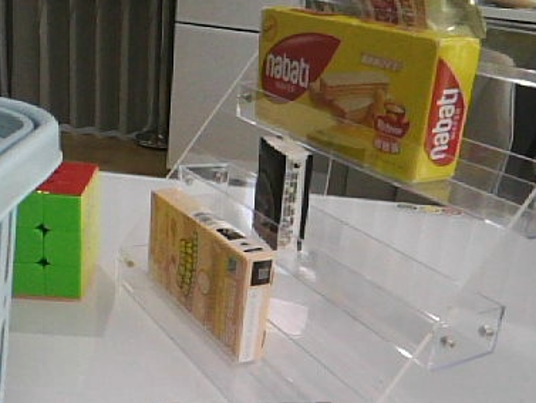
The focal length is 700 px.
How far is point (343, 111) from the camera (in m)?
0.501
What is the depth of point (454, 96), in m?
0.438
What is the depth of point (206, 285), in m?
0.520
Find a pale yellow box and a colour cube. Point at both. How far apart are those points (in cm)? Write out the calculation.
Pale yellow box: at (370, 91), depth ≈ 47.4 cm
Colour cube: at (57, 238), depth ≈ 55.0 cm
Gap across the image ≈ 24.9 cm
Depth gap = 55.0 - 47.4 = 7.6 cm
Distance = sqrt(gap across the image^2 + depth gap^2) = sqrt(24.9^2 + 7.6^2) = 26.0 cm
